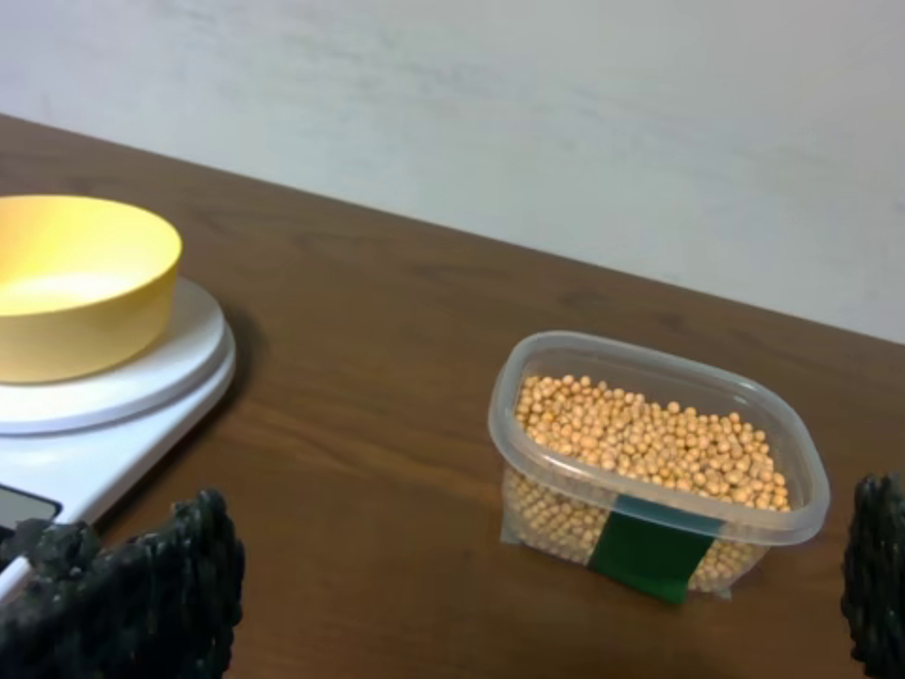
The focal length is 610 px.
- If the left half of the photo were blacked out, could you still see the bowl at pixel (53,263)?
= no
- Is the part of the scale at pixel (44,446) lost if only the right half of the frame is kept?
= yes
